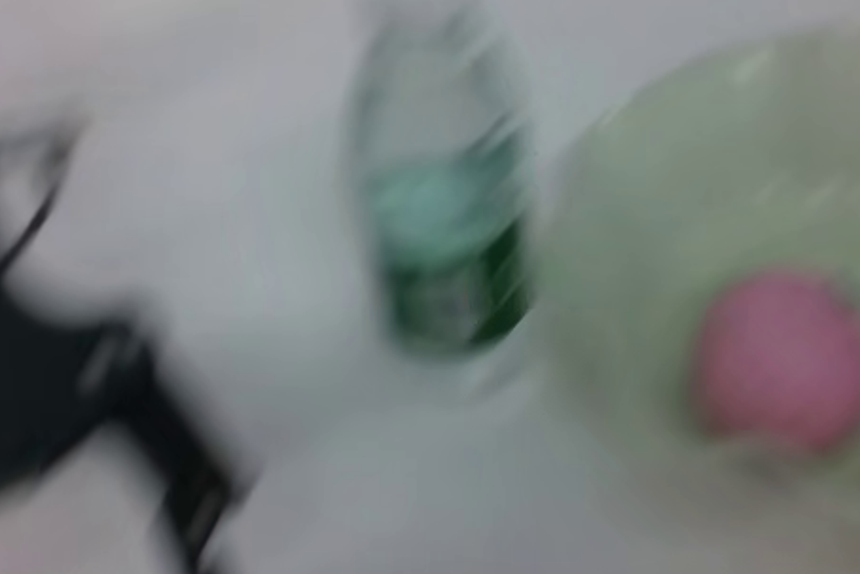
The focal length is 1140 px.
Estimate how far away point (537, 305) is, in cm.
42.6
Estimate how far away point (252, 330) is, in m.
0.489
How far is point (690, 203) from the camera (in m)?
0.480
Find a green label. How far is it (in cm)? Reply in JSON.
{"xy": [461, 305], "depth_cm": 40.1}
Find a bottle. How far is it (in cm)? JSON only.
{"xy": [436, 112], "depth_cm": 35.5}
